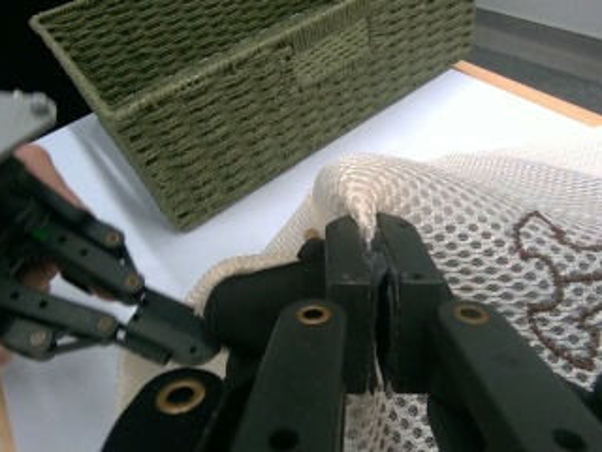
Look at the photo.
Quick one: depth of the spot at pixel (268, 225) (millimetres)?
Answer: Roughly 352 mm.
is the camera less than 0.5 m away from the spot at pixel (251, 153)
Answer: Yes.
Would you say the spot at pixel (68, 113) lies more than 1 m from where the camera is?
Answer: No.
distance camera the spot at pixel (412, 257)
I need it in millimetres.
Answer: Roughly 85 mm.
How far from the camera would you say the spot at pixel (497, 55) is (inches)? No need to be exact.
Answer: Roughly 56 in.
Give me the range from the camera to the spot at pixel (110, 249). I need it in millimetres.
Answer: Roughly 188 mm.
